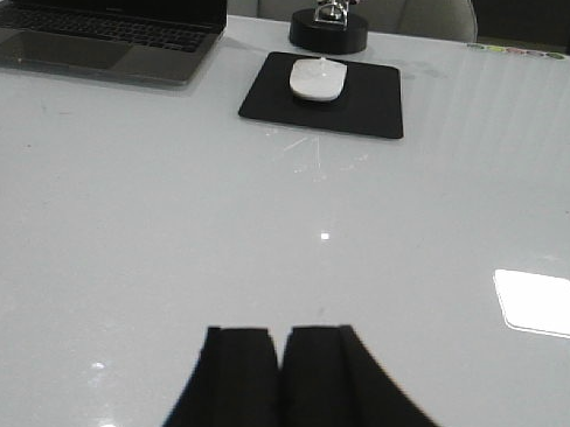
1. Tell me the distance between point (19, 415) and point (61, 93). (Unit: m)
0.380 metres.
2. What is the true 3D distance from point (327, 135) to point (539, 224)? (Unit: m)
0.201 metres.
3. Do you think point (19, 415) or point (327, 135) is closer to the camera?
Point (19, 415).
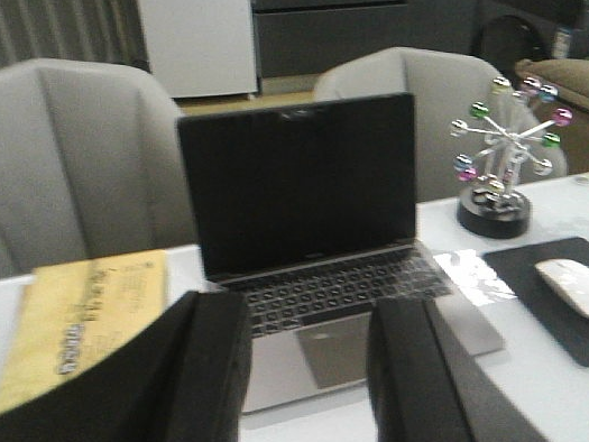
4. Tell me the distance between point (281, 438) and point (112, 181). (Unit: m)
0.616 metres.
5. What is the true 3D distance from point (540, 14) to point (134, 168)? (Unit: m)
1.605 metres.
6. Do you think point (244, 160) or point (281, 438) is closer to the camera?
Point (281, 438).
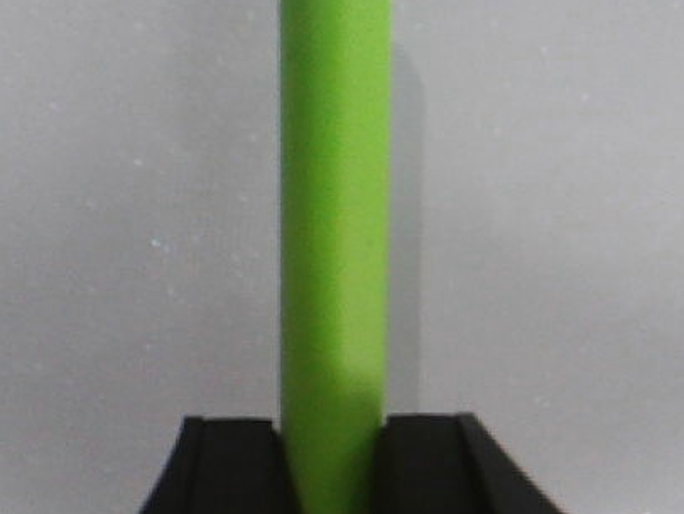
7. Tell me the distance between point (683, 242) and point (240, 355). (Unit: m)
0.074 metres.
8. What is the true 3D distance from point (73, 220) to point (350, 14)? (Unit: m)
0.067 metres.
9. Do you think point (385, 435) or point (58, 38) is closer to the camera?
Point (385, 435).
